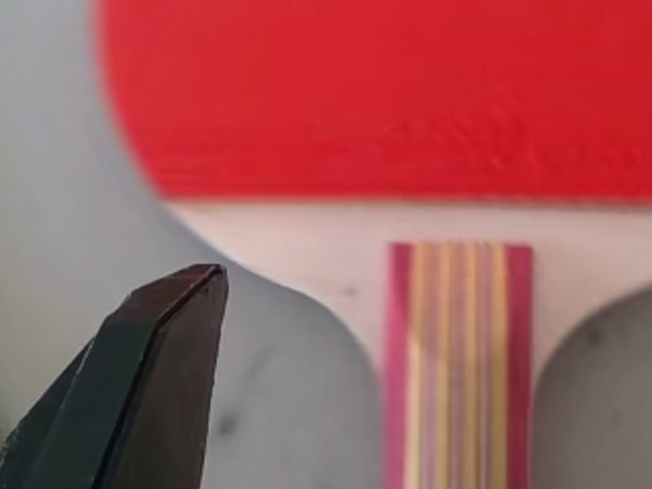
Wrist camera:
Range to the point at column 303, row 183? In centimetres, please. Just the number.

14.8

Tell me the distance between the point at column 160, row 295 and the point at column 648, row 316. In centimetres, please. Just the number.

8.9

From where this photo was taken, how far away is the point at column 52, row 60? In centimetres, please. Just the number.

17.3

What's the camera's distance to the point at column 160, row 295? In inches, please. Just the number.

4.2

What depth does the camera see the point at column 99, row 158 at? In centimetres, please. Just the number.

16.7

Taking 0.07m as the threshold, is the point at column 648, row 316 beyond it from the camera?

yep

